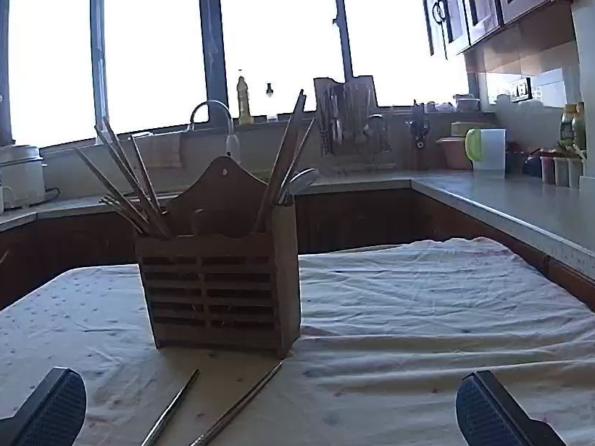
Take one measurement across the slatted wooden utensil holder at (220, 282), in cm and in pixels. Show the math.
Physical span ≈ 18.9 cm
Edge pixels: (212, 161), (221, 348)
Span in pixels = √((221 - 212)² + (348 - 161)²) = 187 px
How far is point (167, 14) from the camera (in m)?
2.125
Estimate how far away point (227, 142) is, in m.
1.898
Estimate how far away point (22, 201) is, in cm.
184.9
